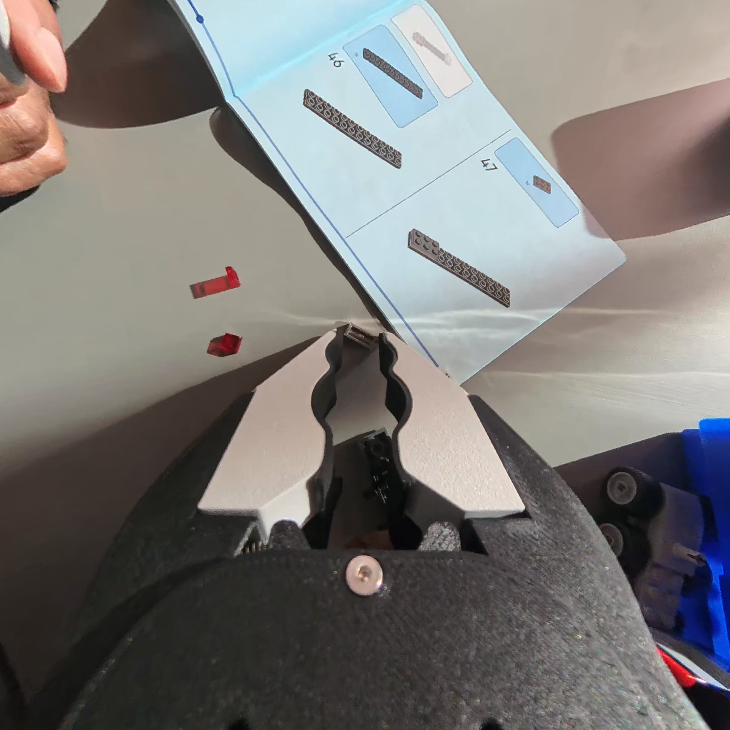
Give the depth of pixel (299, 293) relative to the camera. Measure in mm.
158 mm
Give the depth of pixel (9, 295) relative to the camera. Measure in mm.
151 mm
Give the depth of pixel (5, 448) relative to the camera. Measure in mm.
143 mm
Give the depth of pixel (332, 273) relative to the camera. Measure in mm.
160 mm
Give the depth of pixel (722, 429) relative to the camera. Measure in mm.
121 mm
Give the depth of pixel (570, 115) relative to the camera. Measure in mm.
176 mm
